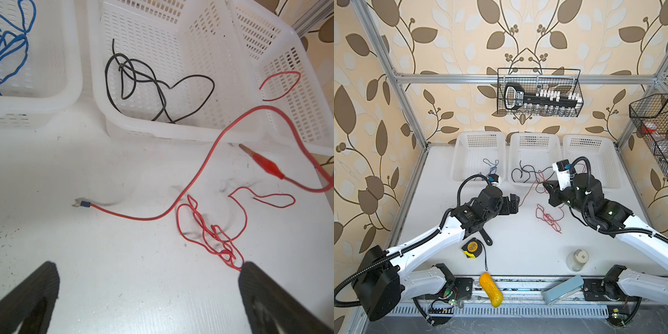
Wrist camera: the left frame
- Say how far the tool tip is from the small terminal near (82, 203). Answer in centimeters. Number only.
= 17.2
